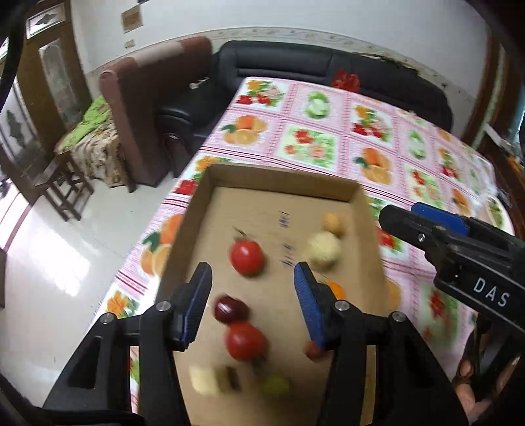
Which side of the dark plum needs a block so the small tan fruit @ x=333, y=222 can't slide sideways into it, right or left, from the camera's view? right
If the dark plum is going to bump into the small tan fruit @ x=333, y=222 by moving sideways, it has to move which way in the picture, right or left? right
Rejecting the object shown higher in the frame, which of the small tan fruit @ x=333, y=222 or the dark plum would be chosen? the dark plum
